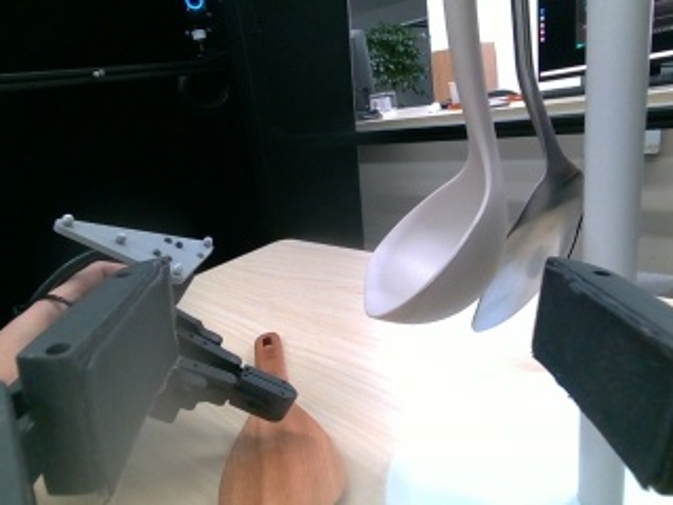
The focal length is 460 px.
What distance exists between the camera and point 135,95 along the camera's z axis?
1310 millimetres

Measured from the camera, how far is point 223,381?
0.279 m

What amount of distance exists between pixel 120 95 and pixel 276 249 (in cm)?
89.8

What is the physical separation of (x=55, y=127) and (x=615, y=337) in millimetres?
1372

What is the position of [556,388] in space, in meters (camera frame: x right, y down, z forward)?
(0.144, 0.089, 0.305)

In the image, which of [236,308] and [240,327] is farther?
[236,308]

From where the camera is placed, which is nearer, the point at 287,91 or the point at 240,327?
the point at 240,327

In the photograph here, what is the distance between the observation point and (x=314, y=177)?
150.3 centimetres

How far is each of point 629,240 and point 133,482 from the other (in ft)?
1.009

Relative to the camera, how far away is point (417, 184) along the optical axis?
1.650 metres

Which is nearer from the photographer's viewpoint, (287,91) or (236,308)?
(236,308)

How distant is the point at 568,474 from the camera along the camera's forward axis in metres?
0.242

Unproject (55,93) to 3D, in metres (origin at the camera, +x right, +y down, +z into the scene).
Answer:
(-0.729, -0.412, 1.140)

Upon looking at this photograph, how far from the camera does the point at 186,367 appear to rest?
271 millimetres

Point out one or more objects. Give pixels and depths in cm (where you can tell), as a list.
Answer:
- metal spoon [528,253]
- spatula [282,463]: 27.9 cm
- ladle [438,253]

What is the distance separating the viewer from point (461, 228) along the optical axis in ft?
0.680

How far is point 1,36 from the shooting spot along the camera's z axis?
1.040 meters

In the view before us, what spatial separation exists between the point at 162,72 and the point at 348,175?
639 millimetres
